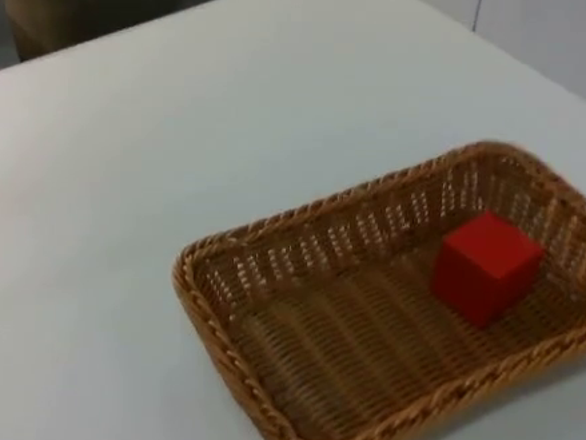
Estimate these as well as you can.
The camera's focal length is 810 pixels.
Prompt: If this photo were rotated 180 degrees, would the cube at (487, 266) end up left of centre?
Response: yes

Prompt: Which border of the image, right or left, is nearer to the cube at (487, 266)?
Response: right

